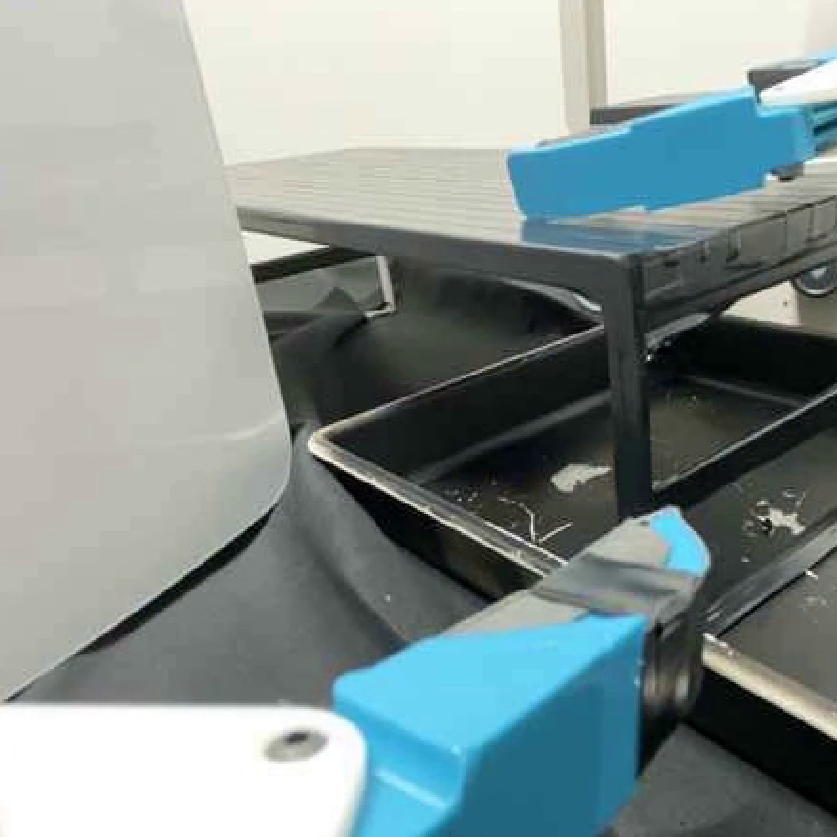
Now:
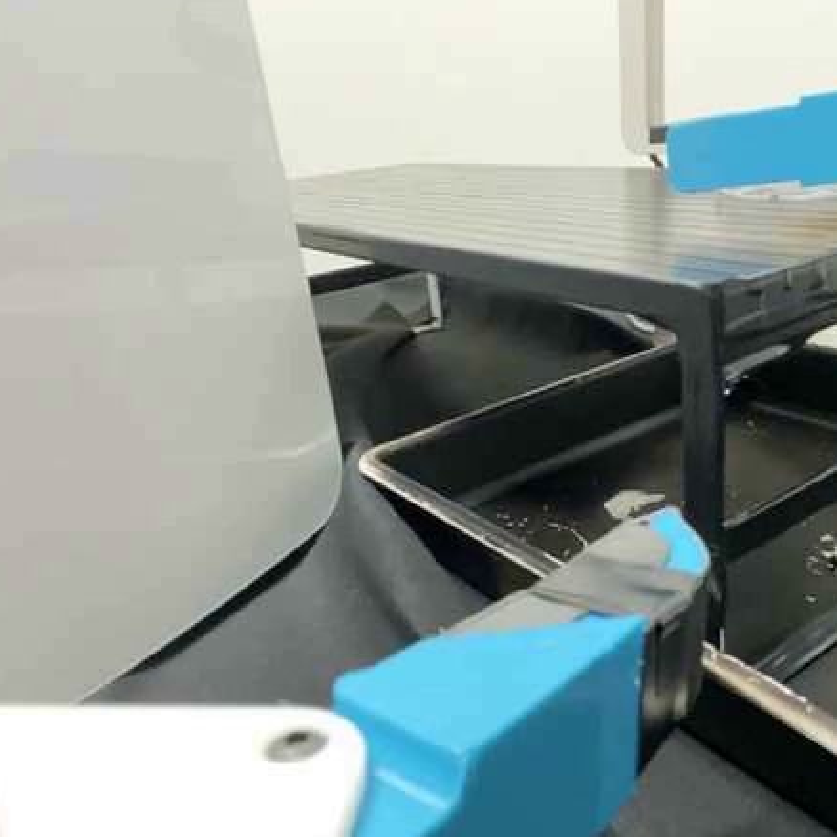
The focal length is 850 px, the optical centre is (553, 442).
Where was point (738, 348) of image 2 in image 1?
[658, 317]
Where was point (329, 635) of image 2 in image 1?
[280, 610]
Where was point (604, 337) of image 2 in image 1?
[554, 318]
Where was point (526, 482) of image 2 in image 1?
[476, 459]
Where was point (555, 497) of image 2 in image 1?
[502, 472]
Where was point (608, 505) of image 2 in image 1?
[555, 478]
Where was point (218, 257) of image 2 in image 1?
[157, 240]
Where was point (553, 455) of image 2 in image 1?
[502, 433]
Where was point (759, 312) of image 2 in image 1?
[677, 282]
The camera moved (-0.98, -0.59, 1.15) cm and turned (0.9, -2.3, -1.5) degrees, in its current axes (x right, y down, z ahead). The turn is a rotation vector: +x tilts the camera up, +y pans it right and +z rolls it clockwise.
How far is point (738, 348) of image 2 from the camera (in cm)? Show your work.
In image 1: (658, 317)
Lens distortion: small
With the camera's turn undone = (658, 317) rotated by (-0.9, 2.3, 1.5) degrees = (696, 333)
Shift in x = 696 - 738 = -42 px
Pixels from centre = 696 - 553 = 143 px
Depth = (focal length * move right - pixels from centre * move ahead) / shift = (850 * (-0.98) - 143 * 1.15) / (-42) = (-833 - 164.45) / (-42) = -997.45 / (-42) = 23.7 cm
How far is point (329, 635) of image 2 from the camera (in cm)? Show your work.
In image 1: (280, 610)
Lens distortion: small
With the camera's turn undone = (280, 610) rotated by (-0.9, 2.3, 1.5) degrees = (312, 615)
Shift in y = 615 - 635 = -20 px
Pixels from centre = 615 - 442 = 173 px
Depth = (focal length * move down - pixels from centre * move ahead) / shift = (850 * (-0.59) - 173 * 1.15) / (-20) = (-501.5 - 198.95) / (-20) = -700.45 / (-20) = 35.0 cm
